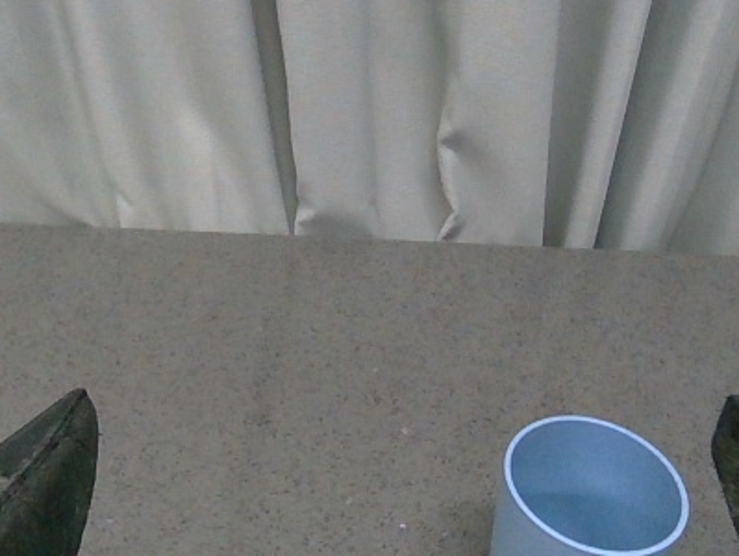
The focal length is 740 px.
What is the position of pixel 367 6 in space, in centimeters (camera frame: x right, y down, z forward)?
(-0.2, -21.2, 57.8)

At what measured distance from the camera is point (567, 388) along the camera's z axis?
546 mm

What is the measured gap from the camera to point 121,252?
64.9 centimetres

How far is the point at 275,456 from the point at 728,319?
1.367 ft

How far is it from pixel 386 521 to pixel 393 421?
0.083 metres

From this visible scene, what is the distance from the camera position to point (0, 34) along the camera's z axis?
0.562 meters

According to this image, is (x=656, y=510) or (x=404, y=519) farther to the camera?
(x=404, y=519)

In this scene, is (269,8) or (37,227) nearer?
(269,8)

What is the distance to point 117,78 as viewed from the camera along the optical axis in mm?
586

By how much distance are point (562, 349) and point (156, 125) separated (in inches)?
14.91

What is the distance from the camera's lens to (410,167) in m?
0.660

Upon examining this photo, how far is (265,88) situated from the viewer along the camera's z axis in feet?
1.988

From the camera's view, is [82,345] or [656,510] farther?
[82,345]

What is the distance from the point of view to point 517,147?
635mm

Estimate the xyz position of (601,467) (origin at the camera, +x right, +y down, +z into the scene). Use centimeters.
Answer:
(11.2, 9.2, 36.3)

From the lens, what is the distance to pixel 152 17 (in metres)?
0.565

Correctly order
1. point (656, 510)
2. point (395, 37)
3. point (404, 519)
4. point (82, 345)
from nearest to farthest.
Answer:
point (656, 510)
point (404, 519)
point (82, 345)
point (395, 37)

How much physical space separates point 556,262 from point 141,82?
40.0 cm

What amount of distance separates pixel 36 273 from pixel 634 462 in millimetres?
486

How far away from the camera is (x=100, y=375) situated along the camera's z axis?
50.7cm

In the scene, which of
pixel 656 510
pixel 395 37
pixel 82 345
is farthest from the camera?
pixel 395 37

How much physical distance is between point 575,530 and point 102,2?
48.9cm

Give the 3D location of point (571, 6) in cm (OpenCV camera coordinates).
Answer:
(16.3, -22.1, 60.9)
